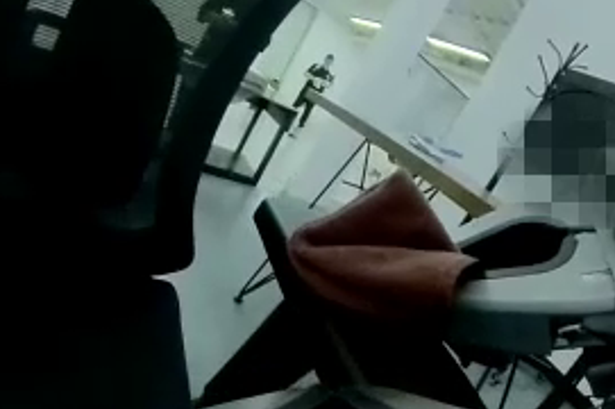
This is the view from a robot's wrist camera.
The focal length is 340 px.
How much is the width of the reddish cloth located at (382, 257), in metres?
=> around 0.065 m
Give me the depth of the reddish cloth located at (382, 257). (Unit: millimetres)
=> around 149 mm
